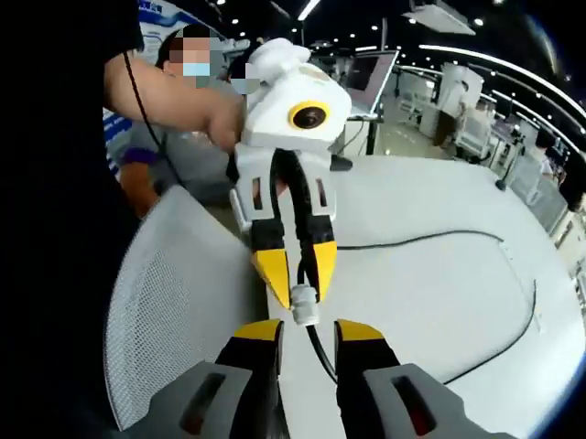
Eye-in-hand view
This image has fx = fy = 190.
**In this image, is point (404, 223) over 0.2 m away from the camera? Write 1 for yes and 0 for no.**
1

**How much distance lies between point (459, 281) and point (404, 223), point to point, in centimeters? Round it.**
17 cm.

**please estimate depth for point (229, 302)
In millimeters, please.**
275 mm.

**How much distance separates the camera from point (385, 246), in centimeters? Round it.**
34 cm.

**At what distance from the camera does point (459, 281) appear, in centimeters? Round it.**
26 cm.

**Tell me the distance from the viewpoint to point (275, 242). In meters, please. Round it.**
0.13 m.

